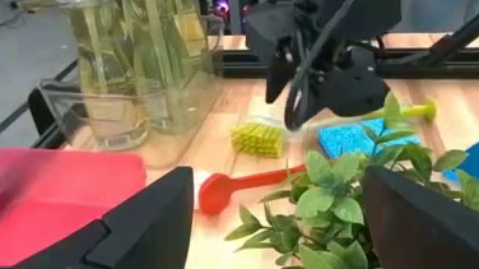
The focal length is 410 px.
To guide a person at the camera from the plant at pixel x=319, y=235 to the red brush at pixel x=217, y=189, do I say go right or left? Answer in JSON.
=> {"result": "left"}
As the camera sees it, on which side, left or right, is the plant at pixel x=319, y=235 free to be touched without a sideways swipe also catching the red brush at pixel x=217, y=189? Answer in JSON.
=> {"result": "right"}
Which of the plant at pixel x=319, y=235 or the red brush at pixel x=217, y=189 could the wrist camera touch with a longer straight move? Answer in JSON.
=> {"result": "the red brush"}
For an observer way out past the plant at pixel x=319, y=235 and the red brush at pixel x=217, y=189, facing the camera, which would be the foreground object, the red brush at pixel x=217, y=189 or the plant at pixel x=319, y=235? Answer in JSON.
=> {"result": "the red brush"}
